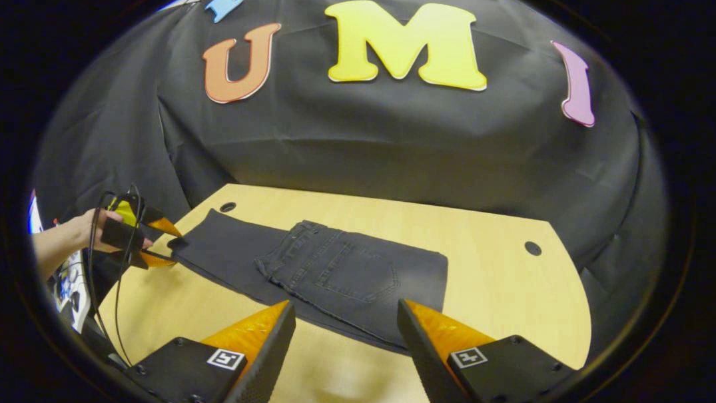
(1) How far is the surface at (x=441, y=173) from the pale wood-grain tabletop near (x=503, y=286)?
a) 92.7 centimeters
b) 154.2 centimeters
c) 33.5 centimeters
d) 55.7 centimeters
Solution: c) 33.5 centimeters
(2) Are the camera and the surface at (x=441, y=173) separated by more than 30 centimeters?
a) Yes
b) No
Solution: a) Yes
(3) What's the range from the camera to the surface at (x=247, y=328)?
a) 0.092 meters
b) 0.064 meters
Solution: a) 0.092 meters
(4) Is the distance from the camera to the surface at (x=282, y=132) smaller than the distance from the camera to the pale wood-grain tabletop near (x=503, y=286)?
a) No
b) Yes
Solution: a) No
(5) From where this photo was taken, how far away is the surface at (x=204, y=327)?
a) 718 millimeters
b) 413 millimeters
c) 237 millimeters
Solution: c) 237 millimeters
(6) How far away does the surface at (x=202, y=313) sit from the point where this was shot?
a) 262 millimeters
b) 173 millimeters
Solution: a) 262 millimeters
